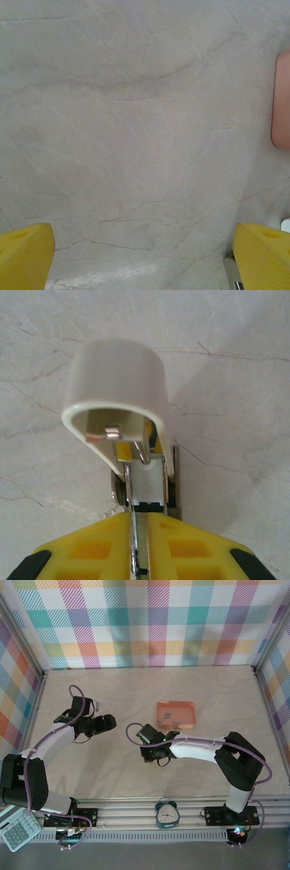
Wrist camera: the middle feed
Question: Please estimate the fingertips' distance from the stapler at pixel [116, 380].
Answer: I'd put it at 6.6 centimetres.

